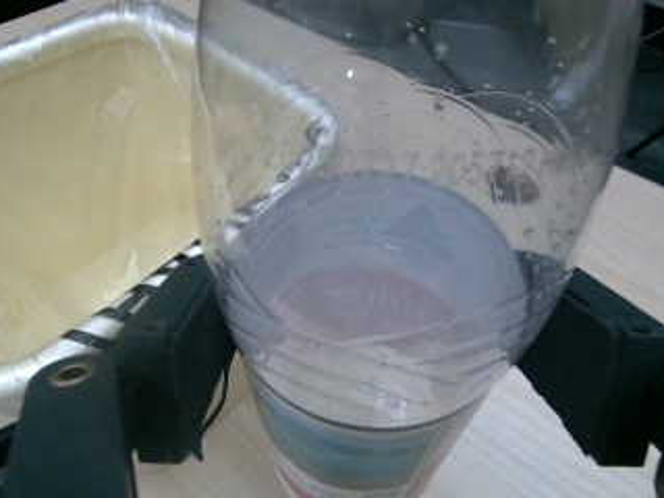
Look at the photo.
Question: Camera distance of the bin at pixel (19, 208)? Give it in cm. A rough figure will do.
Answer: That's 24 cm.

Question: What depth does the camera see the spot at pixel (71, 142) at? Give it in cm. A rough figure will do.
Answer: Close to 24 cm.

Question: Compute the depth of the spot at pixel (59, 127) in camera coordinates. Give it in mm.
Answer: Maybe 232 mm.

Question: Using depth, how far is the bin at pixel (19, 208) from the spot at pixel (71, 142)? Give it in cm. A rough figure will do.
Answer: I get 4 cm.

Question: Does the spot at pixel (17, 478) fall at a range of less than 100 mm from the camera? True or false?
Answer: True.

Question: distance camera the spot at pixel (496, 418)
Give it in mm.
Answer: Roughly 262 mm.

